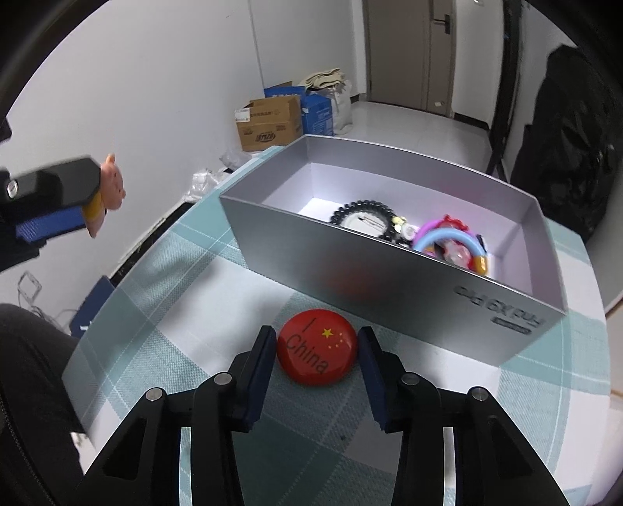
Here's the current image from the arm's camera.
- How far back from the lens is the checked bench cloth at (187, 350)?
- 5.1 in
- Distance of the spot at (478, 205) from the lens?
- 5.4 in
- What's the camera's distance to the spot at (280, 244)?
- 4.8 in
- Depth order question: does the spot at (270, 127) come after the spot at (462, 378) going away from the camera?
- yes
